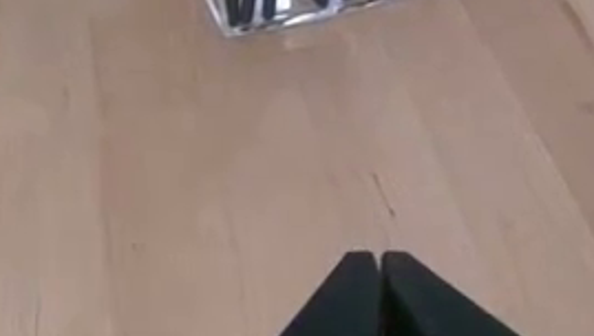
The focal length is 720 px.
From where the picture was taken, the spot at pixel x=564, y=288 is about 261 mm away.
Between the spot at pixel x=352, y=122 and the spot at pixel x=184, y=175, the distance is 77 mm.
The z-distance from the camera to the spot at pixel x=184, y=175 is 304 mm.
The segment joining the spot at pixel x=107, y=228 and the spot at pixel x=513, y=175 has a length of 168 mm.
From the viewpoint of this photo, the spot at pixel x=107, y=228 is 288 mm away.
The Euclidean distance from the spot at pixel x=402, y=153 to the spot at pixel x=383, y=206 measures 30 mm.
The spot at pixel x=352, y=122 is at a depth of 320 mm.
The distance between the lens and the spot at pixel x=383, y=206 is 290 mm.
